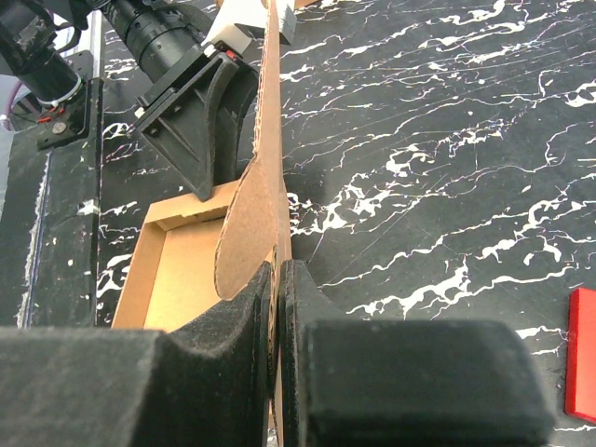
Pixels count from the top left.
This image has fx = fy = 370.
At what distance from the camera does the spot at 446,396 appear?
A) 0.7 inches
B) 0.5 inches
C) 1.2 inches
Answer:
C)
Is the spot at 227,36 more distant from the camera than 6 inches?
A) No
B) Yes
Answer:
B)
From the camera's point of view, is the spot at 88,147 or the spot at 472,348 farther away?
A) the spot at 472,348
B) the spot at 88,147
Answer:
B)
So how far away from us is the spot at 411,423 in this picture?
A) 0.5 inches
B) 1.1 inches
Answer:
B)
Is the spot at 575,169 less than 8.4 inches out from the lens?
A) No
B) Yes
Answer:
A)
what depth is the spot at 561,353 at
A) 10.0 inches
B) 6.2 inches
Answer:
A)
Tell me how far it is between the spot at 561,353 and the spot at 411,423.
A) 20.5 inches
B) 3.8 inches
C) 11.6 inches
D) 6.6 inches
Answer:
C)
